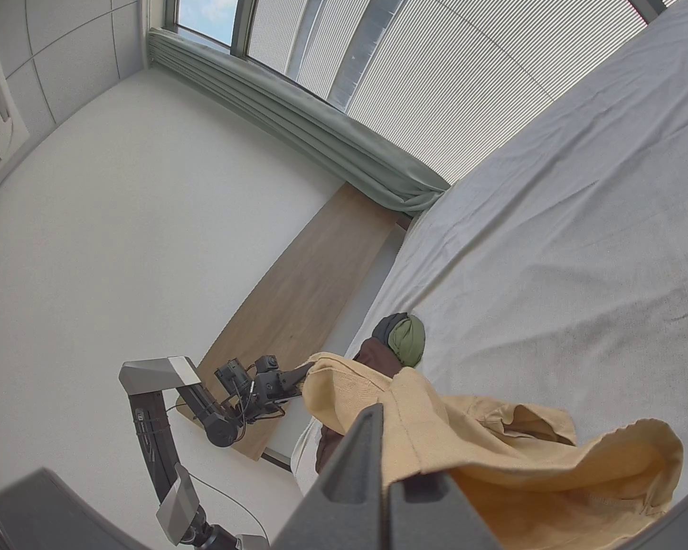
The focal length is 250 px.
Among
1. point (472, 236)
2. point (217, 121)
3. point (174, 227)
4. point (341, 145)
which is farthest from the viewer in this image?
point (217, 121)

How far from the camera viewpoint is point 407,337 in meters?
0.570

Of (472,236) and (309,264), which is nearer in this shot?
(472,236)

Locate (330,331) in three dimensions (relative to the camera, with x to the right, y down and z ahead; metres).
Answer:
(-0.063, 0.253, 1.093)

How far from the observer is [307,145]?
4.450ft

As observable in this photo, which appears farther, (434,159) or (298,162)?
(298,162)

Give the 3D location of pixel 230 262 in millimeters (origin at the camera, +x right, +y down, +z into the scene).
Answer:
(-536, -60, 1134)

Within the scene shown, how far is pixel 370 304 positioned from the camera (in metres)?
1.217

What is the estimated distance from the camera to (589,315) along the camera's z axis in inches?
7.98

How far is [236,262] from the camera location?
1140mm

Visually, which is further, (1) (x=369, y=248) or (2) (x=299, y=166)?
(2) (x=299, y=166)

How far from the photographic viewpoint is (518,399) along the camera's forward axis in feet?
0.791

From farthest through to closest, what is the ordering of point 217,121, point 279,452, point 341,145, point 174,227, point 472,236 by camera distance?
point 217,121, point 341,145, point 174,227, point 279,452, point 472,236

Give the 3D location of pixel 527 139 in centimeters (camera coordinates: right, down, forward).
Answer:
(61.9, -48.2, 64.1)

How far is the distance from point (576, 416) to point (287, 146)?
1740mm

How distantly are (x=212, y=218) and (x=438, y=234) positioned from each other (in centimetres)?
107.9

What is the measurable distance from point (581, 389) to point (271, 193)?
1447 mm

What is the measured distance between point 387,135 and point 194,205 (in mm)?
1086

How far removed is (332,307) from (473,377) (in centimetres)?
84.0

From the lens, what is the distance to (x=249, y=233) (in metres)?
1.208

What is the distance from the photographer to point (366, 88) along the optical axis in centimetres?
107.6

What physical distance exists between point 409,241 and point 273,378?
998 mm

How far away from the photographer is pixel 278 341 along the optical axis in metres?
1.022
